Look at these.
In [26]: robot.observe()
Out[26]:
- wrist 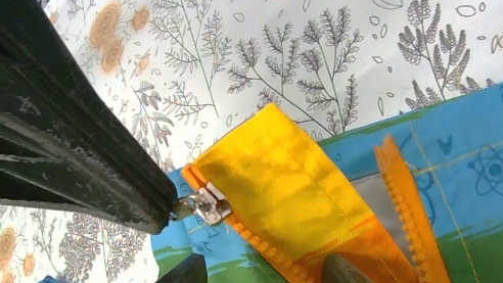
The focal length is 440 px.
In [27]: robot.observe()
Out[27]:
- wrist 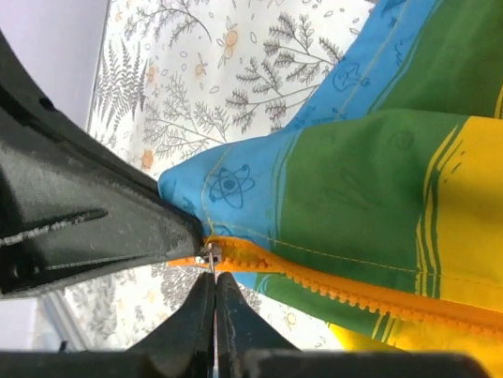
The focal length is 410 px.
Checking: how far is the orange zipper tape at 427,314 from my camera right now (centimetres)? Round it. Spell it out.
Thirteen centimetres.

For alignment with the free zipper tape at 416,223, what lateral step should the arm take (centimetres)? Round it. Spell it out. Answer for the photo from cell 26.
Right: six centimetres.

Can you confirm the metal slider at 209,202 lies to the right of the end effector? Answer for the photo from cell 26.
No.

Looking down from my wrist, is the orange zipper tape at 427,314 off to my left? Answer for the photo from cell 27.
No.

